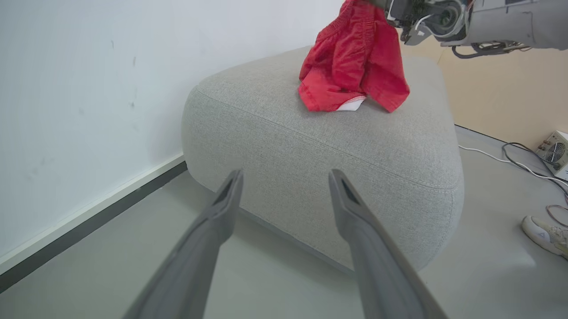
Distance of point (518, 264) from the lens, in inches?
Roughly 22.9 inches.
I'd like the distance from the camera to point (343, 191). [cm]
Roughly 10.4 centimeters.
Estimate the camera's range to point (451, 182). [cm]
Roughly 31.5 centimeters.
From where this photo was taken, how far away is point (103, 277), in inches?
Roughly 16.2 inches.
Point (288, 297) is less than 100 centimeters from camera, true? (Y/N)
Y.
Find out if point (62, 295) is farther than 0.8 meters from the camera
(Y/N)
N.
